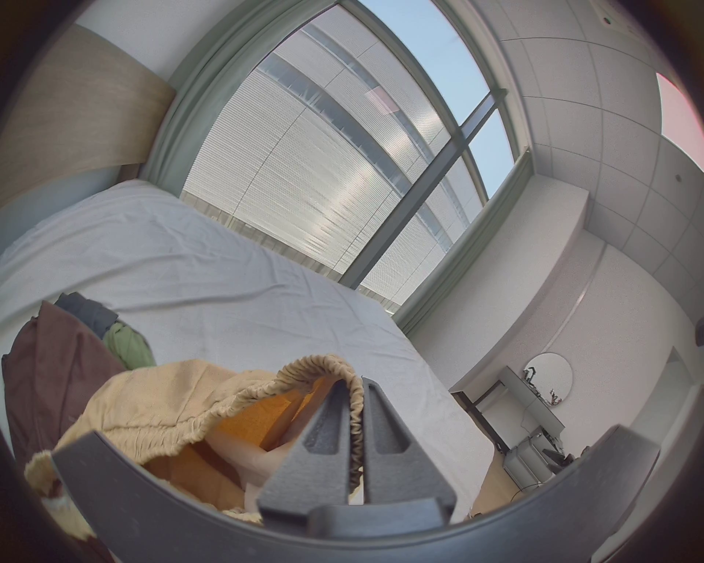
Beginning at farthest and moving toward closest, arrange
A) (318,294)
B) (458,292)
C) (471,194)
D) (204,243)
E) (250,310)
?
(458,292) → (471,194) → (318,294) → (204,243) → (250,310)

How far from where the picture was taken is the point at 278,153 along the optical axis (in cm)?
94.3

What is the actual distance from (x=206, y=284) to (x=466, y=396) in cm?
279.7

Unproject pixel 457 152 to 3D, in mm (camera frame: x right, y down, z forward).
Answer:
(884, -1085, 1270)

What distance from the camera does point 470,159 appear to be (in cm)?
140.5

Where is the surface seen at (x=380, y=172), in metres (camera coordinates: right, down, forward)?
(0.212, -0.811, 1.277)

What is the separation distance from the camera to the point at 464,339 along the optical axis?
5.806ft

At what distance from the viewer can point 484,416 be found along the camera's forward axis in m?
1.73

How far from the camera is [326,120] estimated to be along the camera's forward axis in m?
0.94

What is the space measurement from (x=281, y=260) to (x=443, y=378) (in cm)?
193.1

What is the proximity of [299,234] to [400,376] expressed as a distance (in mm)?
1078

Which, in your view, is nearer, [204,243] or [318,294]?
[204,243]

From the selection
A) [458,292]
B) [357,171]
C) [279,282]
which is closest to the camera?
[279,282]

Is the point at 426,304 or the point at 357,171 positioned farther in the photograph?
the point at 426,304

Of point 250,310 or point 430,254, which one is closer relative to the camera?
point 250,310

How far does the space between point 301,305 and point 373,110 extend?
1323 mm

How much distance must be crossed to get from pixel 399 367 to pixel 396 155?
143.2 cm

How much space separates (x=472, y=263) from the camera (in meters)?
1.97

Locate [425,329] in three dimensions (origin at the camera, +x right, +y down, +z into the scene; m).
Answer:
(0.864, 0.561, 2.116)

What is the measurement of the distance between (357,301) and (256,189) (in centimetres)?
100.7

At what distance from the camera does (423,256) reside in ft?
5.86

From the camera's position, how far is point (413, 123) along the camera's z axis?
3.773 feet

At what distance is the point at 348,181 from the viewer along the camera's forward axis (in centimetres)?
122.5
